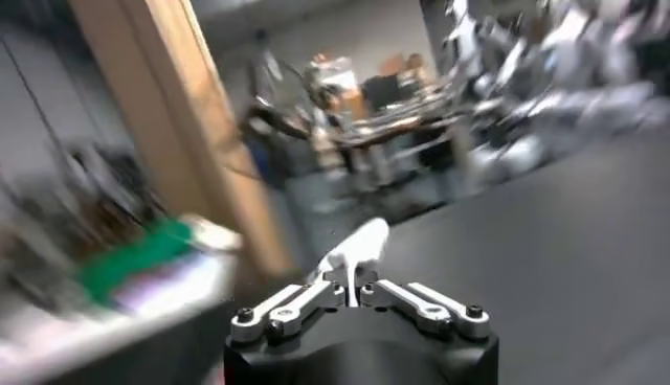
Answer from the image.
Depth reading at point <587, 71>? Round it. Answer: 168 cm.
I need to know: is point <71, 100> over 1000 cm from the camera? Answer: No.
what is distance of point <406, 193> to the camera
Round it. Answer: 343 cm.
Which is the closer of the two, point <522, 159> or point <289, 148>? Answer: Point <522, 159>.
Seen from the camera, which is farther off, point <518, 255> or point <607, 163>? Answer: Point <607, 163>.
